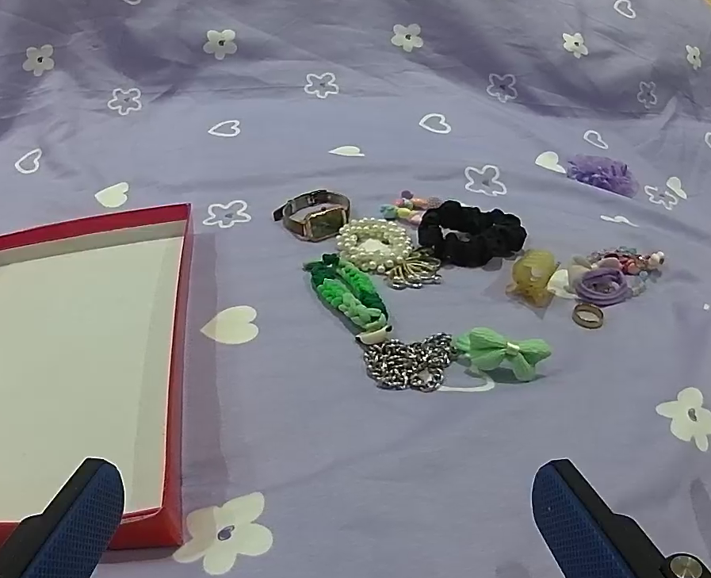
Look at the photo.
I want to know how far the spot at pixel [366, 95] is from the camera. Around 23.0 in.
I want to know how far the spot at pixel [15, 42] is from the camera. Around 18.0 in.
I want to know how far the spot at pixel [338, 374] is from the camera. Around 10.4 in.
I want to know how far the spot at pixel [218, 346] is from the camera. Around 11.0 in.
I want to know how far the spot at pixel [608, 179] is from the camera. Around 18.4 in.
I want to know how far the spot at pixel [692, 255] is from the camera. Around 15.2 in.
